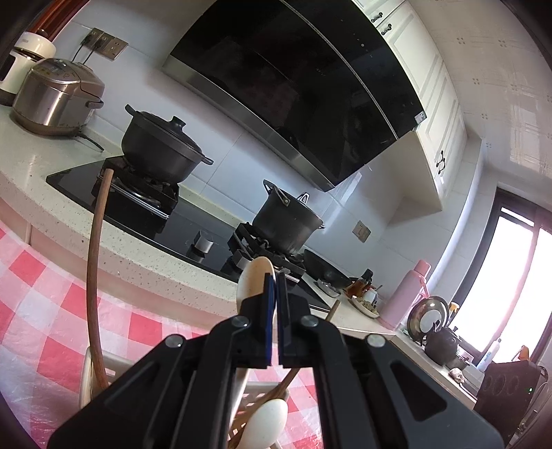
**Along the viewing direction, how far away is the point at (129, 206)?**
Maybe 15 inches.

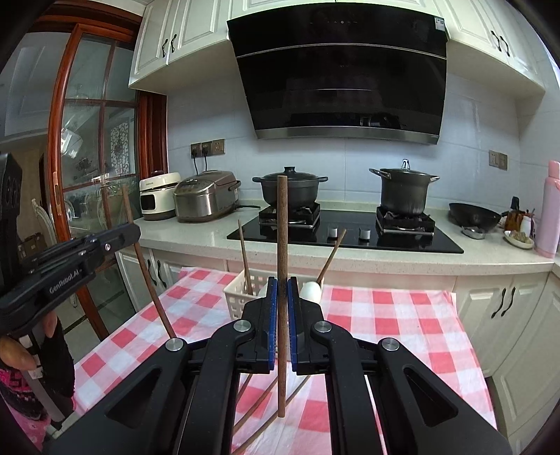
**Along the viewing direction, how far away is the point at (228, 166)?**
Maybe 47 inches.

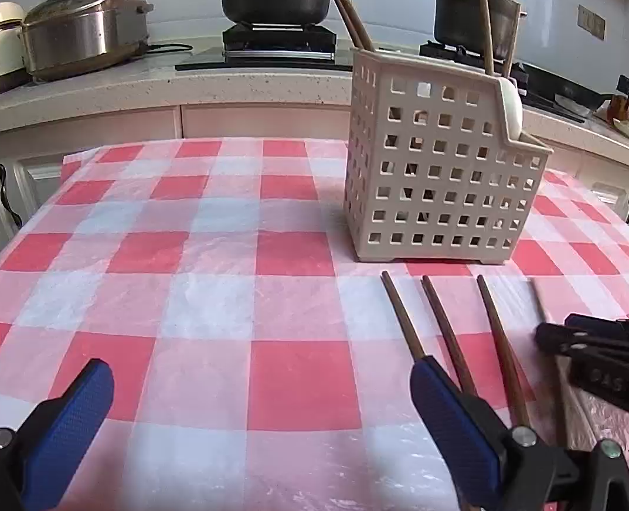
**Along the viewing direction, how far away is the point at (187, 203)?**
Maybe 13 inches.

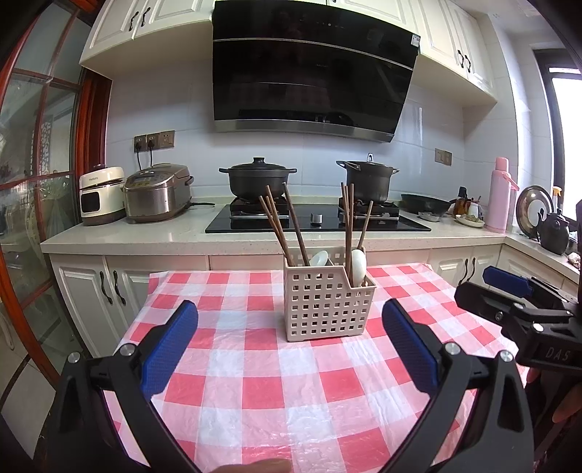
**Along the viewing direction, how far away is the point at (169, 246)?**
Maybe 22 inches.

